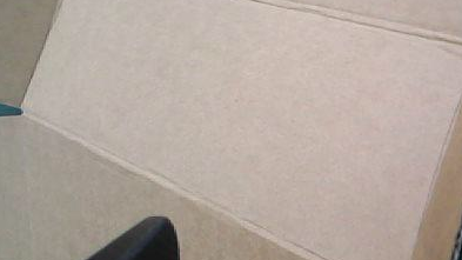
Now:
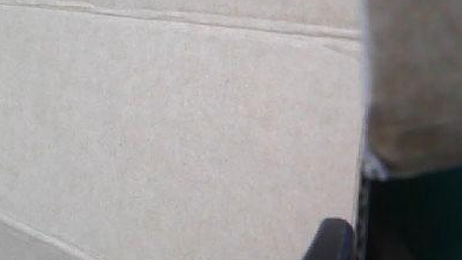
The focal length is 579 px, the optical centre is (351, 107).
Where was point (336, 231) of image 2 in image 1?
on the gripper
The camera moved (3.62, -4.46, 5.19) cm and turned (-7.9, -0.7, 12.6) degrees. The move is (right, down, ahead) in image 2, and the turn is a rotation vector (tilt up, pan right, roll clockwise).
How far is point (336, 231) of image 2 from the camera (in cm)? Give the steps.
Match in image 1: it moves with the camera, so can't triangulate
Depth by eye ≈ 11.1 cm
